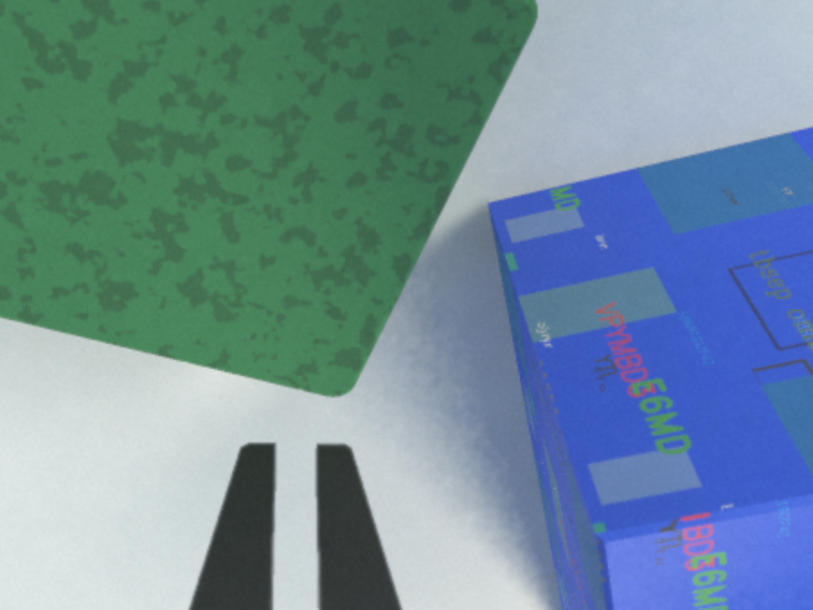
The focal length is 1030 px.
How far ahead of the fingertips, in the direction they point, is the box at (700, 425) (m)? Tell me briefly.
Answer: The box at (700, 425): 0.019 metres.
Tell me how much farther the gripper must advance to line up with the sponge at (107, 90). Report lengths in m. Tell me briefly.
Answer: About 0.040 metres along the axis.
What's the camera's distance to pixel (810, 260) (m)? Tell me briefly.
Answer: About 0.140 metres from the camera.
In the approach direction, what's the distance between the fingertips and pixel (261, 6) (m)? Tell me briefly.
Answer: Close to 0.040 metres.
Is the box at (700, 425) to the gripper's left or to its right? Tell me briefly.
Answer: Right, I think.
